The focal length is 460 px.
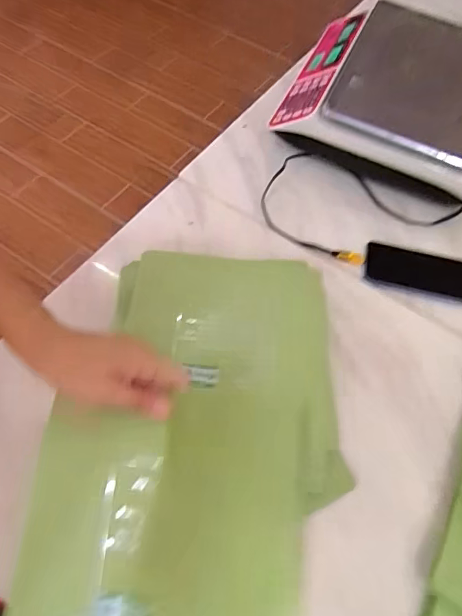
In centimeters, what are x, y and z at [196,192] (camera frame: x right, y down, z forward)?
(-5.0, -17.2, 67.0)

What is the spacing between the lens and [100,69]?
185.2 cm

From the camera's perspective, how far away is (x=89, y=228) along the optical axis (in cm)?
150.6

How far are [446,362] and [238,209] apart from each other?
1.120ft

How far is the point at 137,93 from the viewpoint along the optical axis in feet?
5.846

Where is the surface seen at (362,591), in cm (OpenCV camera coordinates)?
(12.2, 26.1, 44.8)

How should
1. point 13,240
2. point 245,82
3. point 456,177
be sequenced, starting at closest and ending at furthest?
1. point 456,177
2. point 13,240
3. point 245,82

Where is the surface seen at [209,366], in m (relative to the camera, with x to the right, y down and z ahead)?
(-0.023, 0.061, 0.502)

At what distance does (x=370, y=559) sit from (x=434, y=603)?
0.060 m

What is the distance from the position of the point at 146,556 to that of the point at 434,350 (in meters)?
0.398

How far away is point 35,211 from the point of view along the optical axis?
1509 mm

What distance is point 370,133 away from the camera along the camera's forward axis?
61.7 cm

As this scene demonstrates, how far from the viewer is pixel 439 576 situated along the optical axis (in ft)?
1.440

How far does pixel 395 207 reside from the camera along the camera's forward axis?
678 millimetres

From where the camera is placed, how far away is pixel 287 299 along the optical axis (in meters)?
0.557

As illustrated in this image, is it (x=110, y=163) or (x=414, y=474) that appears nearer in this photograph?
(x=414, y=474)

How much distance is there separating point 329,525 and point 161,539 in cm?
19.7

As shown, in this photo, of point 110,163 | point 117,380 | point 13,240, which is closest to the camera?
point 117,380

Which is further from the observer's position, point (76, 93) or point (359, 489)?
point (76, 93)

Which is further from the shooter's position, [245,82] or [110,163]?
[245,82]

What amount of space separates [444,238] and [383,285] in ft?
0.437

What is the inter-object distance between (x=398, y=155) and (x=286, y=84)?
27.1cm

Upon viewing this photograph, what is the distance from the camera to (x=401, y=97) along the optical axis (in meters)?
0.731
